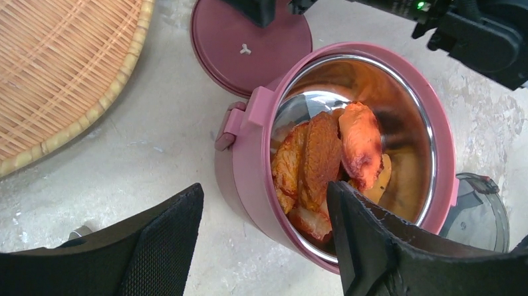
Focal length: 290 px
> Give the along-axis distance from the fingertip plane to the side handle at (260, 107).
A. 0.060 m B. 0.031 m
B
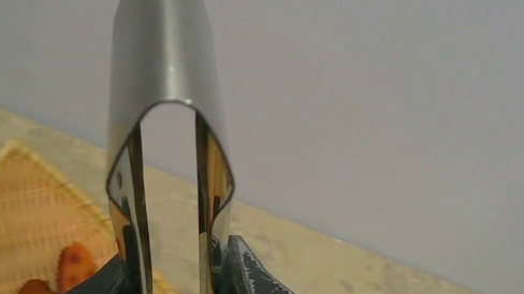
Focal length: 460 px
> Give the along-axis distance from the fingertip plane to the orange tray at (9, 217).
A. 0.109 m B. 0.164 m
B
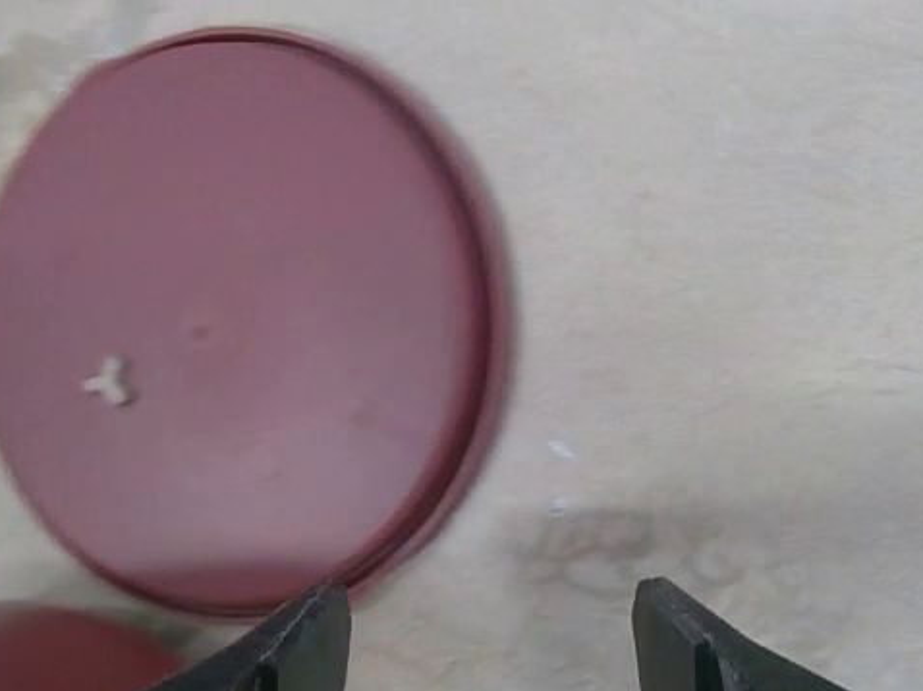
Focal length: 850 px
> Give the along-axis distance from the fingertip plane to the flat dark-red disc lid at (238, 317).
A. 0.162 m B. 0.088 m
B
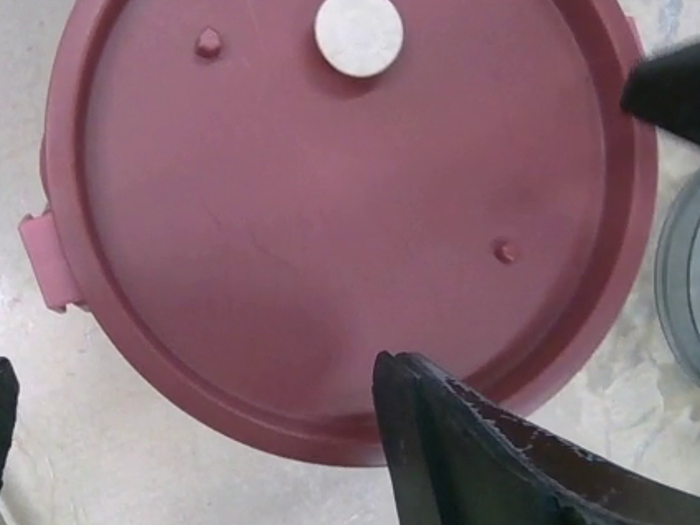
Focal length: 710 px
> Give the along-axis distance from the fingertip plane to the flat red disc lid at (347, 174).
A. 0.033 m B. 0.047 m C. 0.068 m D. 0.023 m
B
